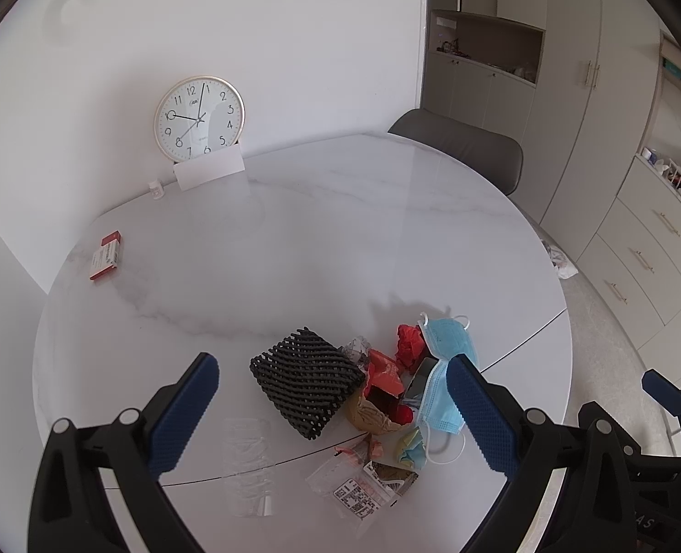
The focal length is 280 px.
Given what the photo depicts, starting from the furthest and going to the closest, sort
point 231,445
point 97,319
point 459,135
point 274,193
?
1. point 459,135
2. point 274,193
3. point 97,319
4. point 231,445

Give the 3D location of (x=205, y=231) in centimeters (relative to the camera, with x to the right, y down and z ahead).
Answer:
(-28.4, -9.7, 54.2)

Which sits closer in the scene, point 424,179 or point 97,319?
point 97,319

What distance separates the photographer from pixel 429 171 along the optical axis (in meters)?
0.698

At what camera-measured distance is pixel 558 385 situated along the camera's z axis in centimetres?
32.2

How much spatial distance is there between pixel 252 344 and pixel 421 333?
23.7 cm

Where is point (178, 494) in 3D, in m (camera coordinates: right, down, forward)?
(-0.204, 0.279, 0.232)

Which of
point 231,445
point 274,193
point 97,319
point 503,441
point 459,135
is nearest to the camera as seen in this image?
point 503,441

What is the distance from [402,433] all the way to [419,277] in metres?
0.257

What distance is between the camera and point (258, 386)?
1.126 feet

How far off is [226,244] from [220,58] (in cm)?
50.4

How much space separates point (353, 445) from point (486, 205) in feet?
1.967

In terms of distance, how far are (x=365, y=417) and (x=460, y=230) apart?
1.404 ft

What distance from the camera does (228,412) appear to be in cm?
31.6

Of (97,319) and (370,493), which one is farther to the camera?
(97,319)

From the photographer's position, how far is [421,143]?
0.845 m

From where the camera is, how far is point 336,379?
0.291 metres

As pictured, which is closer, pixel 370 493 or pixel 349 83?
pixel 370 493

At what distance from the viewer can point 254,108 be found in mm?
661

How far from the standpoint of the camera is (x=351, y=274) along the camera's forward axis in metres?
0.468

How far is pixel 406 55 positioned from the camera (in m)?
0.702

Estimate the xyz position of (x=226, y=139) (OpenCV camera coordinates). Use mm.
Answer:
(-303, -368, 647)

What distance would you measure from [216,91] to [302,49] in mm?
262
